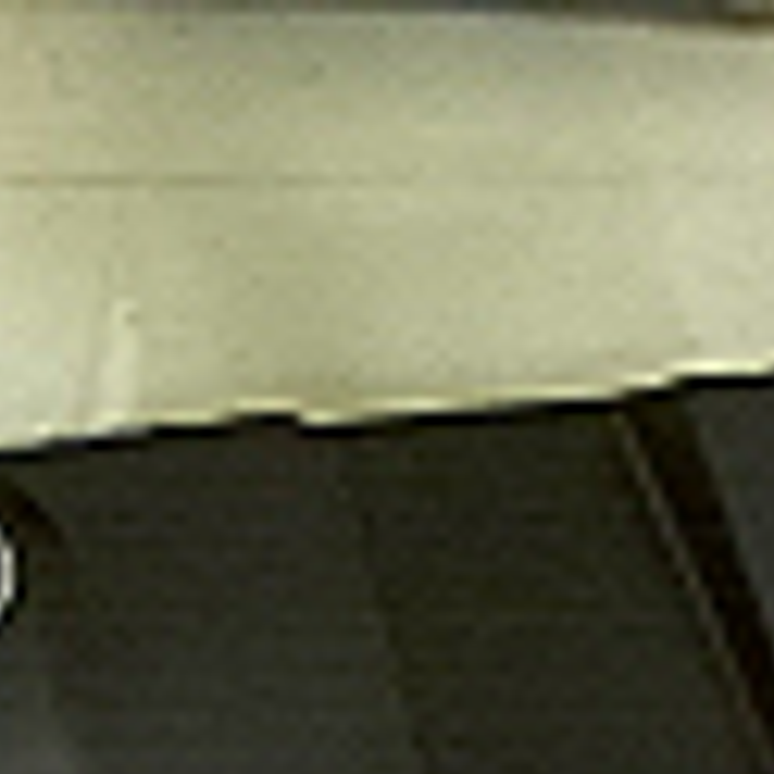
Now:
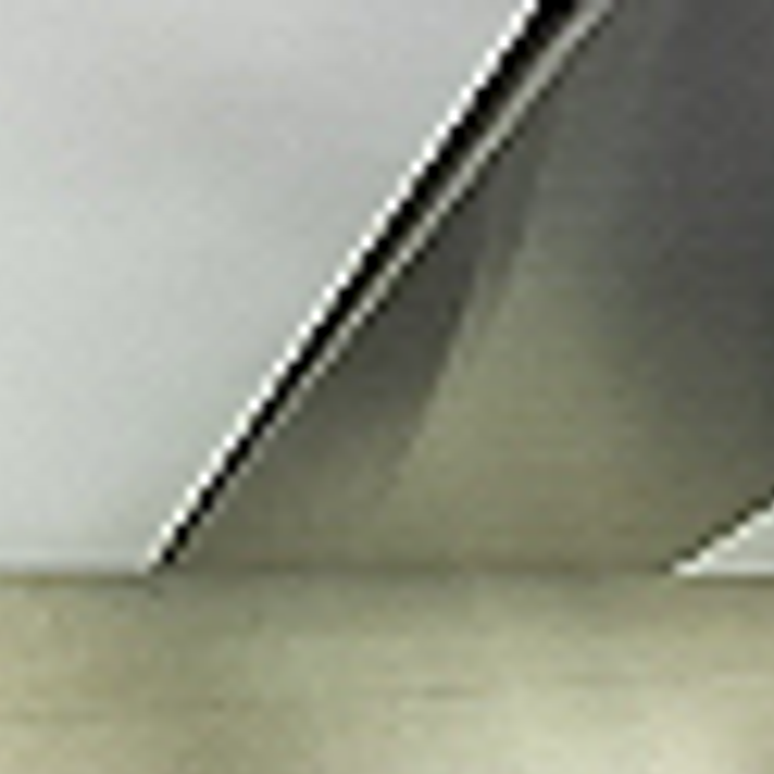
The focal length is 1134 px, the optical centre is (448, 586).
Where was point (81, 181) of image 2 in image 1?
out of view
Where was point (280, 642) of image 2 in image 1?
[348, 101]
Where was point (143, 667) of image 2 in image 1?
[166, 123]
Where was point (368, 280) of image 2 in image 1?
out of view
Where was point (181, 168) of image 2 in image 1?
out of view
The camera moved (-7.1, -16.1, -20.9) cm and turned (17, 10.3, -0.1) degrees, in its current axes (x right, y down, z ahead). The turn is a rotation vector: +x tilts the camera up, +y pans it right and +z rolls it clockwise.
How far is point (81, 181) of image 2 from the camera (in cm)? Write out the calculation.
In image 1: out of view, so can't triangulate
Estimated depth ~ 56.4 cm
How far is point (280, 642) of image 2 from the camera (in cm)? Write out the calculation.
In image 1: (348, 101)
Lens distortion: small
With the camera's turn undone = (348, 101) rotated by (-17, -10.3, 0.1) degrees = (152, 455)
Disparity in y = 455 - 642 = -187 px
Pixels from centre = 455 - 586 = -131 px
Depth = (focal length * move down - pixels from centre * move ahead) / disparity = (1134 * (-16.1) - (-131) * (-20.9)) / (-187) = (-18257.4 - 2737.9) / (-187) = -20995.3 / (-187) = 112.3 cm
